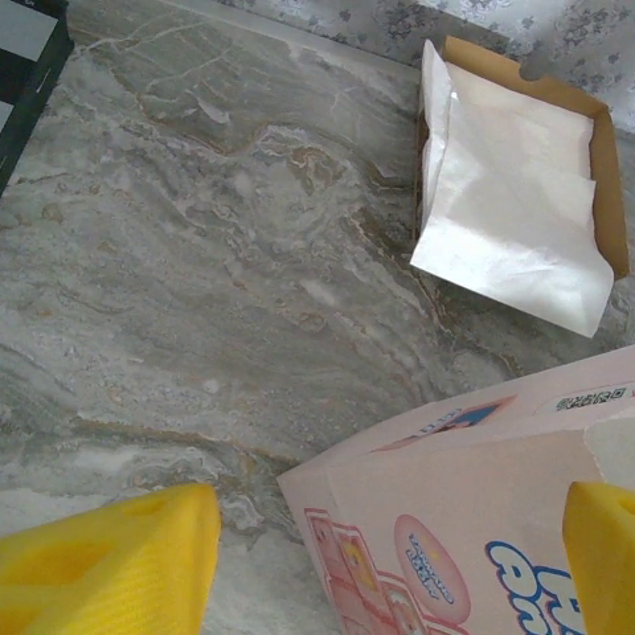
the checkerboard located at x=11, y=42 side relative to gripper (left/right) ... left
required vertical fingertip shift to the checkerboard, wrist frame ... up 9.0 cm
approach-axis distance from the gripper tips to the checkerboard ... 32.7 cm
